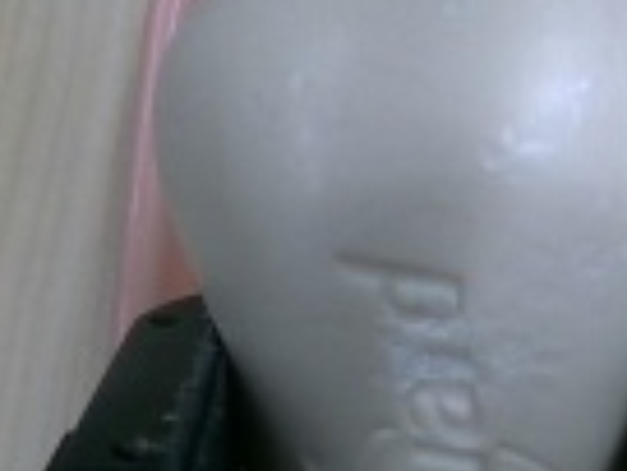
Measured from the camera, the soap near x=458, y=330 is 8.0 centimeters away.
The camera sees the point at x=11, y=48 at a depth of 21.4 centimeters.
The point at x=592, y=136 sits 7.5 centimeters from the camera.
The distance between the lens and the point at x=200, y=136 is 8.3 centimeters.
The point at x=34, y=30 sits 21.3 centimeters from the camera.
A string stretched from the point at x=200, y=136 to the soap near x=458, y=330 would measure 2.6 centimeters.
